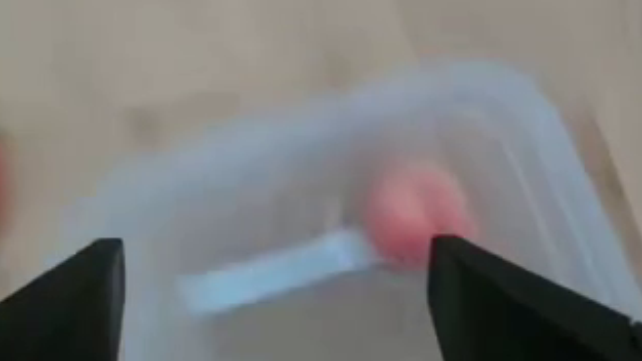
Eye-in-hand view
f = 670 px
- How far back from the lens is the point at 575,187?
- Approximately 215 mm.
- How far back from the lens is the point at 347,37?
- Approximately 214 mm.
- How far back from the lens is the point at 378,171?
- Approximately 211 mm.
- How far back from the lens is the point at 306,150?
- Approximately 209 mm.
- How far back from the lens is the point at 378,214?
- Approximately 191 mm.
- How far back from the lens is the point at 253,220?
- Approximately 206 mm.
